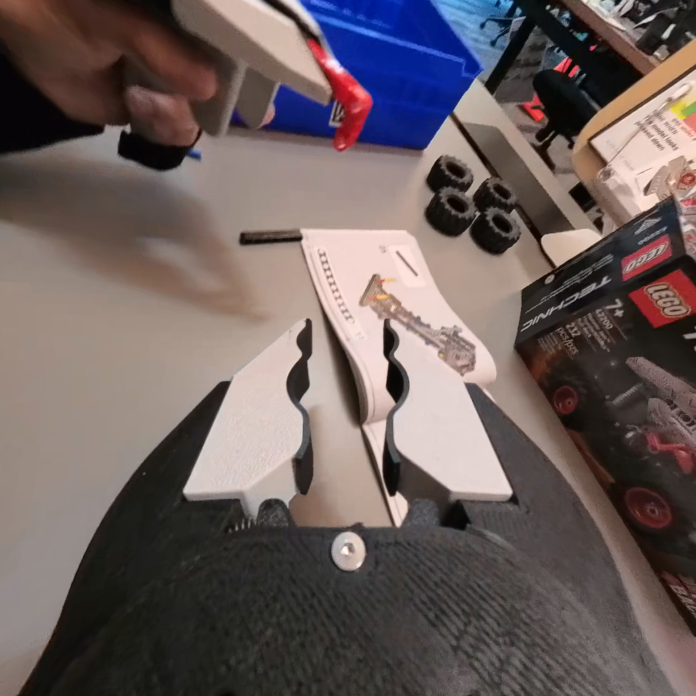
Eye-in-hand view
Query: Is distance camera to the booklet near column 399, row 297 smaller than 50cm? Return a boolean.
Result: True
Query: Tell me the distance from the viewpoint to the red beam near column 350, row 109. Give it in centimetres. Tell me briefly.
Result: Around 12.6cm.
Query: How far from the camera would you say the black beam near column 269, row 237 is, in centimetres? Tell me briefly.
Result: The black beam near column 269, row 237 sits about 25.5cm away.
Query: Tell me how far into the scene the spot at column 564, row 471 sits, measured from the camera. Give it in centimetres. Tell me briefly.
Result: The depth is 25.8cm.
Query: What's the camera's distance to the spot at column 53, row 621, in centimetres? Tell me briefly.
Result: The spot at column 53, row 621 sits about 13.3cm away.
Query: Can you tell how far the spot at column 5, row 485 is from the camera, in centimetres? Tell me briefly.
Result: Close to 14.6cm.
